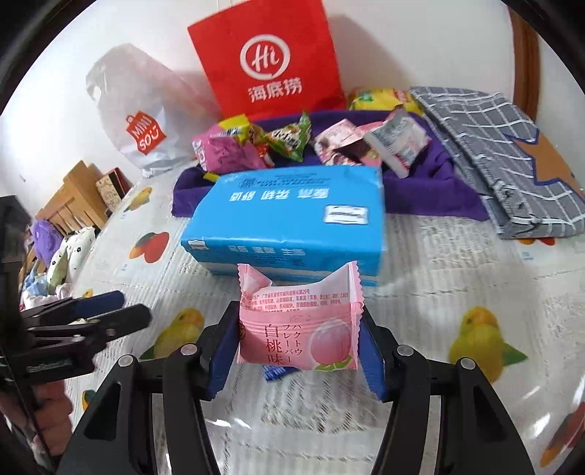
Suppose a robot must pull the purple cloth at (431, 192), not push it, so it ends up further off-centre in the image. Which side of the purple cloth at (431, 192) should the gripper hold, right or left?
A) right
B) left
-> A) right
Would nudging the camera leftward bring the purple cloth at (431, 192) closer to the middle of the view?
A) yes
B) no
-> B) no
Which of the blue tissue pack or the pink peach snack packet at (307, 325) could the wrist camera touch with a shorter straight move?
A) the pink peach snack packet
B) the blue tissue pack
-> A) the pink peach snack packet
